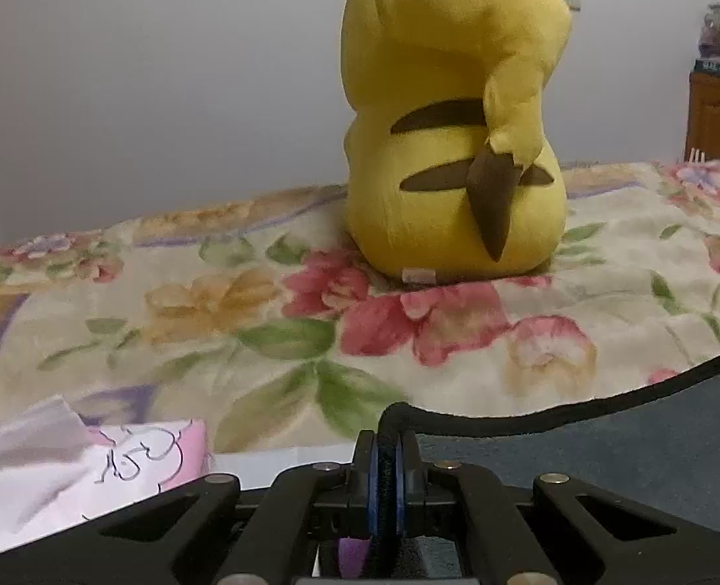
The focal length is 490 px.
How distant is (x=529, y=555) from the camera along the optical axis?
6.2 cm

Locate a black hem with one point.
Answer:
(562, 417)

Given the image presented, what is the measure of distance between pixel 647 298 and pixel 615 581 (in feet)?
1.467

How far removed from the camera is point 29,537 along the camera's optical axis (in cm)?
13.1

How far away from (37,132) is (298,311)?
136.1cm

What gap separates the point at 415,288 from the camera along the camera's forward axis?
467mm

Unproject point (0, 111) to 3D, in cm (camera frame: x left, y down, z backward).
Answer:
(116.2, -60.4, -117.8)

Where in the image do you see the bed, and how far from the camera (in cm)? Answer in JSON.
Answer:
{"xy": [189, 321], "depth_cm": 44.5}

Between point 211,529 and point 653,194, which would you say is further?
point 653,194

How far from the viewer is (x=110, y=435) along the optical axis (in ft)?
0.640

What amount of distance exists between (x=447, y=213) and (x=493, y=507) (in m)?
0.366

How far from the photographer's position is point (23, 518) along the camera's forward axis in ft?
0.447

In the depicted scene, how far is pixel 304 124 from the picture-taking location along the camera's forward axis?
1371mm

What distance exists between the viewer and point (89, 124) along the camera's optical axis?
126.9 cm

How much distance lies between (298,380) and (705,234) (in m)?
0.591

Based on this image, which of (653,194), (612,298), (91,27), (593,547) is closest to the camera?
(593,547)

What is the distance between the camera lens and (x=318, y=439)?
0.300 m

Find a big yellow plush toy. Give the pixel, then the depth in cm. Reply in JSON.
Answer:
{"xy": [452, 137], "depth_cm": 42.4}

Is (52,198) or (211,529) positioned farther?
(52,198)

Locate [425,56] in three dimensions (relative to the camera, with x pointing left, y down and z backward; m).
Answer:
(-0.056, -0.216, -0.408)
